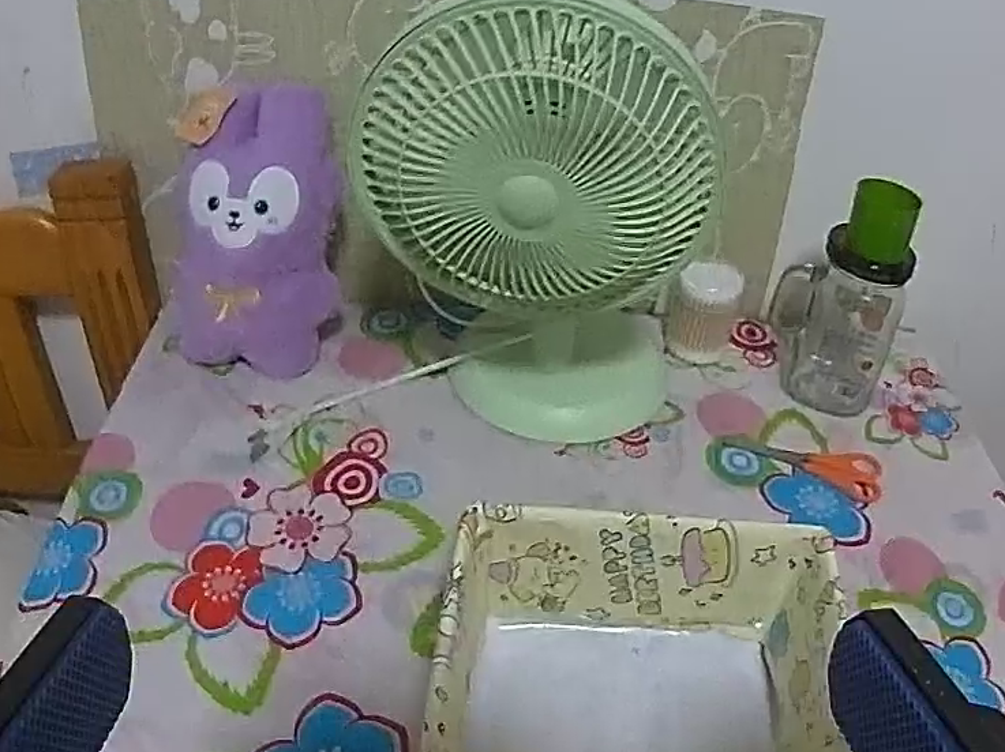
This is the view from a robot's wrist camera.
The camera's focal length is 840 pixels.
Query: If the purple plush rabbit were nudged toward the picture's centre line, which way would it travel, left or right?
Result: Right.
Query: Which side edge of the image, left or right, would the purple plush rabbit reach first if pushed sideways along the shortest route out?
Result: Left.
